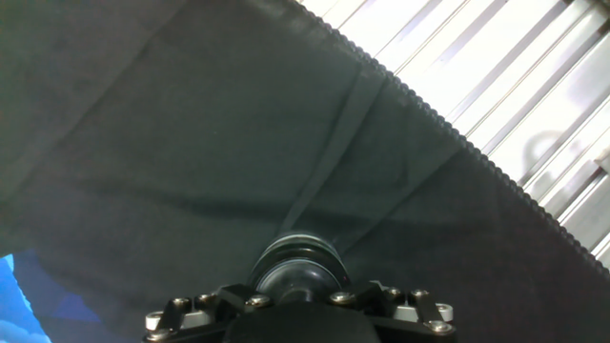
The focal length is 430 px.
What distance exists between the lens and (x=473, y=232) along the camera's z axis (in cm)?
35.3

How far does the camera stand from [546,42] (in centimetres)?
36.5

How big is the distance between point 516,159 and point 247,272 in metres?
0.240

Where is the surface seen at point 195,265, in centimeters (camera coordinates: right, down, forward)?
(-9.1, 7.9, 35.0)

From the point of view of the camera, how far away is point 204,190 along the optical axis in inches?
13.90

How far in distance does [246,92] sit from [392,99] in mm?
121

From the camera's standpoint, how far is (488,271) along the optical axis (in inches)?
13.86

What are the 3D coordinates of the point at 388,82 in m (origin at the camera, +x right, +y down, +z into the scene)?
(0.067, -0.071, 0.358)

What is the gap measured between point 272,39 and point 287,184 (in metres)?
0.121

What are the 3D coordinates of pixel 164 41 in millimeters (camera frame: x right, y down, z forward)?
(-119, -105, 358)

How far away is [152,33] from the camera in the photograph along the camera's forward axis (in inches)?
14.12

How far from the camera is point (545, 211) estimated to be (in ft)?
1.168

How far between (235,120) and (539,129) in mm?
253

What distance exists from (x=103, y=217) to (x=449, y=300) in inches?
11.36

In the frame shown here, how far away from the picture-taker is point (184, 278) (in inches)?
13.75

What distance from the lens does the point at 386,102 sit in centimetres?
35.7

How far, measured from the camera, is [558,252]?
353 mm
